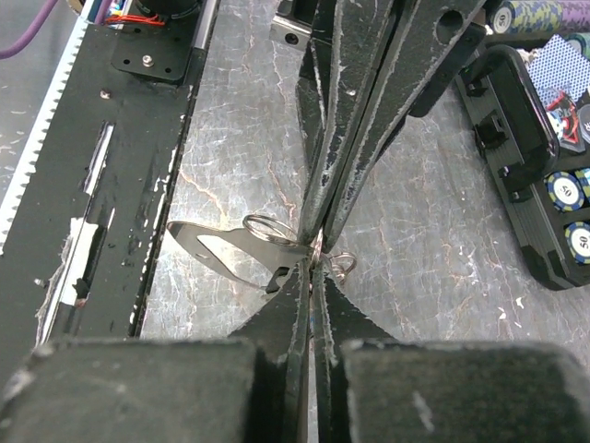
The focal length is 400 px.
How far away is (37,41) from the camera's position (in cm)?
40.2

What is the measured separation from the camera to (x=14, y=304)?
1.062ft

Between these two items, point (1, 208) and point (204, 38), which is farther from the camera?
point (204, 38)

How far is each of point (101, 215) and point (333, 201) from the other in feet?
0.949

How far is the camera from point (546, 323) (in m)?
0.382

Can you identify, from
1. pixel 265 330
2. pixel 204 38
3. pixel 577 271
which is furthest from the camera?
pixel 204 38

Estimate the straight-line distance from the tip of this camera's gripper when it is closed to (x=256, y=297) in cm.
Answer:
21.4

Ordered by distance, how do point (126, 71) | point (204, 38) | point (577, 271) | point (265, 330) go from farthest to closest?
point (204, 38), point (126, 71), point (577, 271), point (265, 330)

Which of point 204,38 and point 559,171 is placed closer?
point 559,171

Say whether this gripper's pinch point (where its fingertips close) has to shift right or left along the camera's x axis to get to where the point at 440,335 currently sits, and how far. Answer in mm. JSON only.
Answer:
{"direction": "right", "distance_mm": 129}

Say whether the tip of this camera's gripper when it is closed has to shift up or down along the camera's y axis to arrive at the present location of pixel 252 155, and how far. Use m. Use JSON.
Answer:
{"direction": "up", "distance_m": 0.082}

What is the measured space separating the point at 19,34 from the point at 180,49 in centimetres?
15.5

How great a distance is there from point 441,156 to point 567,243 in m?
0.149

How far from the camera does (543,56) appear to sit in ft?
1.304

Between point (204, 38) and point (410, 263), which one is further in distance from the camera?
point (204, 38)

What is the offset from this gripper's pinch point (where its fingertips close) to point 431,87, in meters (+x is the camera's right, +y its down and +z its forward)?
(0.051, -0.073, 0.014)

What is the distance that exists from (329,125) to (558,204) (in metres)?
0.334

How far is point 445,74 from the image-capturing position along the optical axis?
0.158 metres

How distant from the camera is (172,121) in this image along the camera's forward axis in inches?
15.56

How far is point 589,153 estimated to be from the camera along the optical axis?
386 mm

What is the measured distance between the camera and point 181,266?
0.354 metres

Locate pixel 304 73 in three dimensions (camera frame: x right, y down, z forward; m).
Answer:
(0.004, -0.063, 0.169)

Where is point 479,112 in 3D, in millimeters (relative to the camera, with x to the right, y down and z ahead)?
(195, -116, 410)

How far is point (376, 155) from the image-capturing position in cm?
13.0

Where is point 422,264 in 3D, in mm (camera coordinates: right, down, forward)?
(125, 42, 384)

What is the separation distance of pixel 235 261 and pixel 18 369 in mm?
180

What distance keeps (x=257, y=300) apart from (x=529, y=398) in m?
0.331
